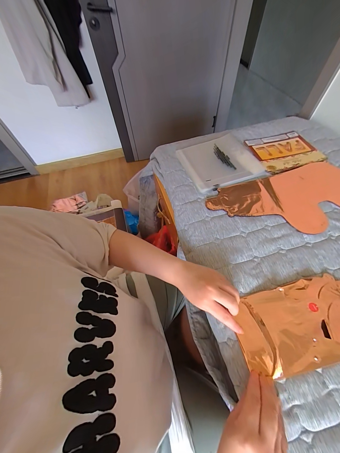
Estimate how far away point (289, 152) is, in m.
0.59
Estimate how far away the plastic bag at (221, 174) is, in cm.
56.9
